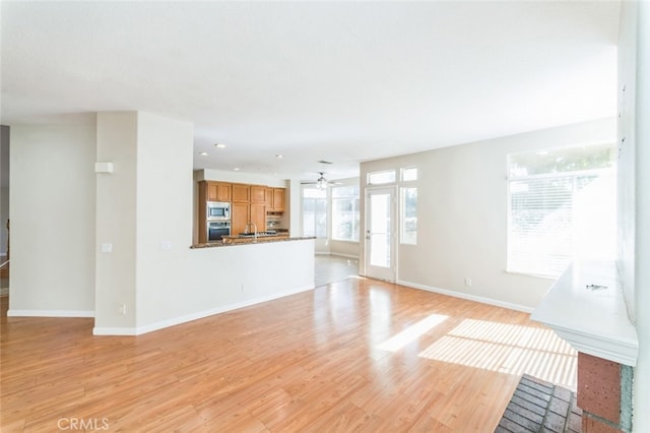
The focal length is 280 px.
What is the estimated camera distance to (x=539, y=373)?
2.65 meters

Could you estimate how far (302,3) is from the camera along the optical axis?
5.38 ft

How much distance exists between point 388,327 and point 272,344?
149 cm

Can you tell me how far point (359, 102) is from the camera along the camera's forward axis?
3.12m

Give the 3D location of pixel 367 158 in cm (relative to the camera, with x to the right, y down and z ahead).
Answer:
(92, -128, 621)

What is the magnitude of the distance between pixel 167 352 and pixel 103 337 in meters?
1.01

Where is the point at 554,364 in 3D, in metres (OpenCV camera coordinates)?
(2.28, 1.47, 2.82)

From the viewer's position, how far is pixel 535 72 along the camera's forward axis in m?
2.46

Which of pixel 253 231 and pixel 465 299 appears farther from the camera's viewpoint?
pixel 253 231

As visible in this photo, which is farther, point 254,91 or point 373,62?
point 254,91

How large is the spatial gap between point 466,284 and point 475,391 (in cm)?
287

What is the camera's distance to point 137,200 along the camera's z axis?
346 centimetres

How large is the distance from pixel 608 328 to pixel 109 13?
2934 mm

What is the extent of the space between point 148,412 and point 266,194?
23.8 feet

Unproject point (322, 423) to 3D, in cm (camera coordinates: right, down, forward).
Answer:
(-2, 146, 200)

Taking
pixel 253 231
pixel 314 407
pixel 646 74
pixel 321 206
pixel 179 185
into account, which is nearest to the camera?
pixel 646 74

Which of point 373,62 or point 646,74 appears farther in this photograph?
point 373,62

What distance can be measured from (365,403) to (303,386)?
1.78 feet

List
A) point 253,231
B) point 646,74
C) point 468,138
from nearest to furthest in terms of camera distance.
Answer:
1. point 646,74
2. point 468,138
3. point 253,231

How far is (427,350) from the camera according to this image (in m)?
3.07

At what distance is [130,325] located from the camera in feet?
11.4

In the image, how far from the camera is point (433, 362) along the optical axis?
9.25ft

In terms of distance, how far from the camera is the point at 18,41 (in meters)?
2.00
